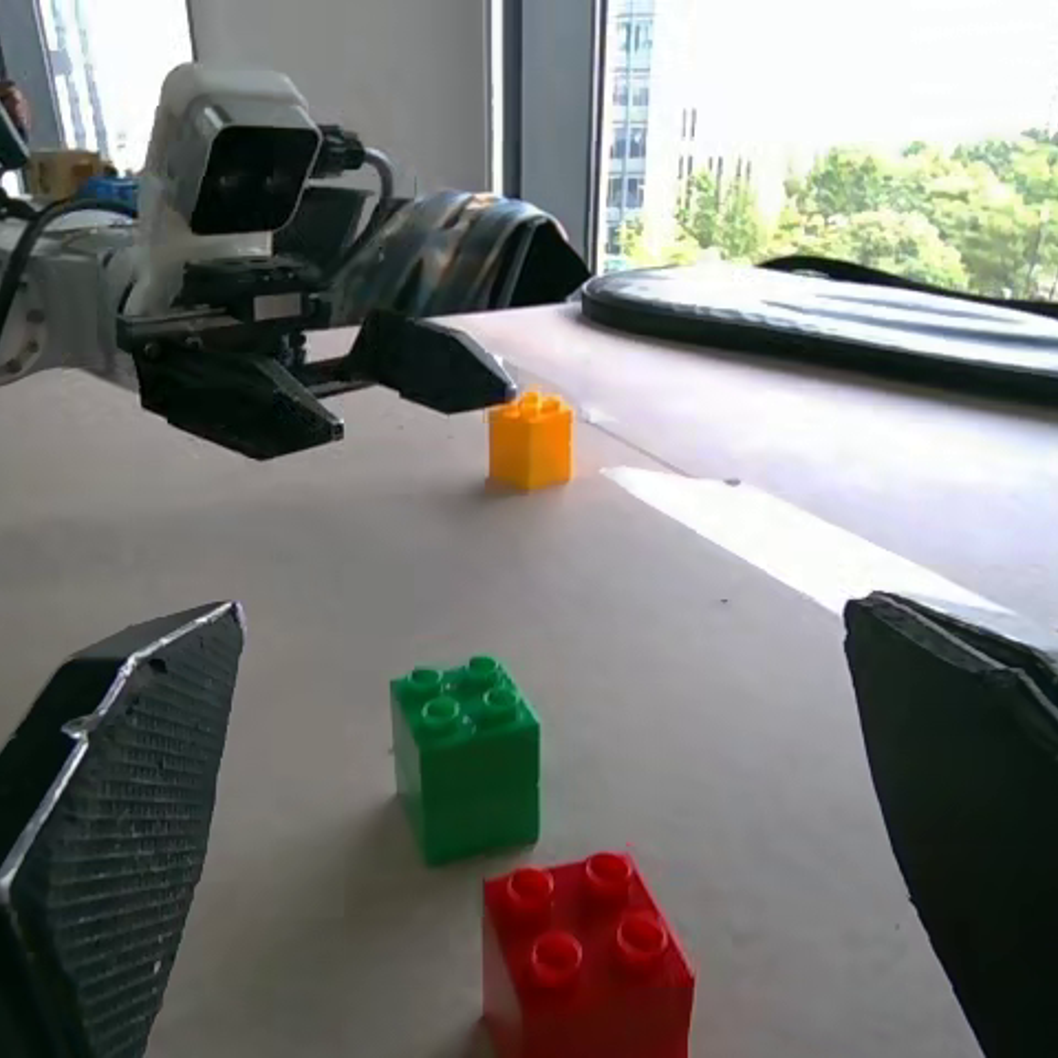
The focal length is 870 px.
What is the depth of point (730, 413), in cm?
52.0
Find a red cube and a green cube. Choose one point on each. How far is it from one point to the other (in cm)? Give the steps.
Red cube: pixel (589, 979), depth ≈ 14.8 cm
Green cube: pixel (463, 721), depth ≈ 21.3 cm
Offset across the image ≈ 3.7 cm
Depth offset = 21.3 - 14.8 = 6.5 cm
Total distance = √(offset across the image² + depth offset²) = √(3.7² + 6.5²) = 7.5 cm
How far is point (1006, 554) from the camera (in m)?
0.351
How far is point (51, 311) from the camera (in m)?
0.337
